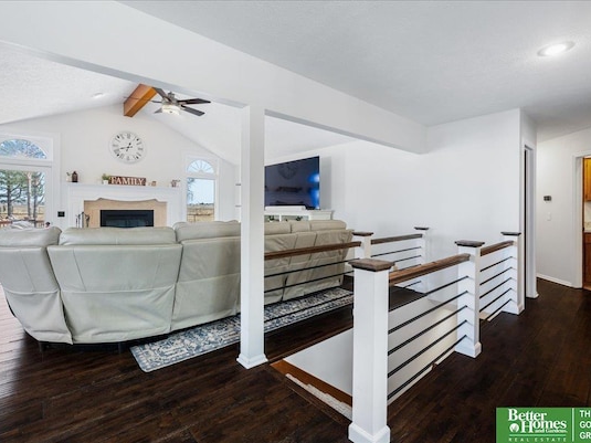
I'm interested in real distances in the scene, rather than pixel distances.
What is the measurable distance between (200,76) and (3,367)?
258 centimetres

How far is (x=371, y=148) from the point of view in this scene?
5.21 m

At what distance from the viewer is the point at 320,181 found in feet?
20.0

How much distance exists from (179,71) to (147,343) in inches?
87.2

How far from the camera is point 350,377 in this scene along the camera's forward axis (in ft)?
10.8

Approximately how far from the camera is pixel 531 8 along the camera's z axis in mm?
1847

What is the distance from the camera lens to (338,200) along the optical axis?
19.2ft

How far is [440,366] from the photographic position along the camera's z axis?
7.99 ft

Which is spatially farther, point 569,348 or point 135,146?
point 135,146

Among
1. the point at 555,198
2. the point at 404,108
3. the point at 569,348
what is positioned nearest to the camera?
the point at 569,348

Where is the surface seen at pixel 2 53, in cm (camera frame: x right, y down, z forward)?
(-282, -162, 280)

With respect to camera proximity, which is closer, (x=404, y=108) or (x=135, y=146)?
(x=404, y=108)

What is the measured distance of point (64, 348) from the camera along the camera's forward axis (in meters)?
2.50

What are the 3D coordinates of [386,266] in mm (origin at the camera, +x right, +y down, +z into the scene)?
(450, 227, 1570)

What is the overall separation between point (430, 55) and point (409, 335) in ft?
10.2

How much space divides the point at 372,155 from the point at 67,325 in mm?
4630

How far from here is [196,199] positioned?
7.73 m

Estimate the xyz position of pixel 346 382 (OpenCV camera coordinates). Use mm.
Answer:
(524, 1690, 3256)

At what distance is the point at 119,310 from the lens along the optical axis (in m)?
2.51

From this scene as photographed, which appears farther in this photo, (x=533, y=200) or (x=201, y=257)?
(x=533, y=200)

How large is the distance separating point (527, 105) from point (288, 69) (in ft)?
9.12

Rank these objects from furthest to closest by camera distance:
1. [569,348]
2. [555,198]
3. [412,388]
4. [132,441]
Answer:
[555,198] → [569,348] → [412,388] → [132,441]

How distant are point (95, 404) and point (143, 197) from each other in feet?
18.6
